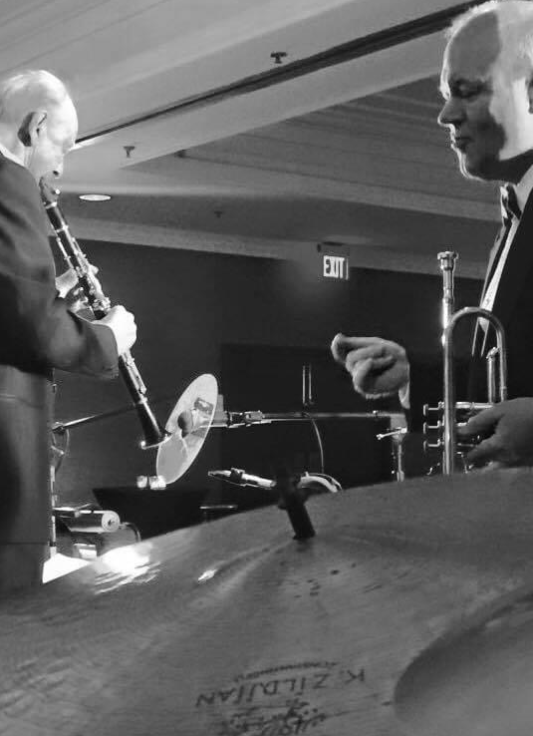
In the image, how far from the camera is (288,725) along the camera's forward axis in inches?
19.8

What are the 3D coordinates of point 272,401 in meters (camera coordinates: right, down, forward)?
(0.05, 0.26, 9.65)

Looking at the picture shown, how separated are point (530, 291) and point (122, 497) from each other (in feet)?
21.8

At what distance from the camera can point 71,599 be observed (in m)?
0.77

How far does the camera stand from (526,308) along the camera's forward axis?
153cm

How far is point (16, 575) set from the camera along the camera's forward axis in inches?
83.4

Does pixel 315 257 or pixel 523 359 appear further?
pixel 315 257

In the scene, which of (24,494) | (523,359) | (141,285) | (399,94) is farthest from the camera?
(141,285)

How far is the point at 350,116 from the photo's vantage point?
7.26 m

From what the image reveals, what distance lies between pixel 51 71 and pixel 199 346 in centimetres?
403

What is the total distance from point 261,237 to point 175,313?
3.09ft

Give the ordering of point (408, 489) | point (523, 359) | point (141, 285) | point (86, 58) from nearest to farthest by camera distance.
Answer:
1. point (408, 489)
2. point (523, 359)
3. point (86, 58)
4. point (141, 285)

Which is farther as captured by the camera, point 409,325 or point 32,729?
point 409,325

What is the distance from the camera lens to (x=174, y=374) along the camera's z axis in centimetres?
915

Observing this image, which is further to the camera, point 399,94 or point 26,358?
point 399,94

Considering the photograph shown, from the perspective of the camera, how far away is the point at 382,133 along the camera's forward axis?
7.57 meters

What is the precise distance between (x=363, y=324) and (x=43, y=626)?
934cm

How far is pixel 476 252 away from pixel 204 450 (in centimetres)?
282

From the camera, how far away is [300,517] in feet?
2.44

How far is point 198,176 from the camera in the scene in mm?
7554

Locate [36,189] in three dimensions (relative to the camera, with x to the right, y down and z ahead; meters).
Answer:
(-0.41, -0.32, 2.23)

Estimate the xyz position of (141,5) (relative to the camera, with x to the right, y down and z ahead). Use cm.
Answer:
(-49, -143, 492)

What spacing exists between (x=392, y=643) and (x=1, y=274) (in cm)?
168
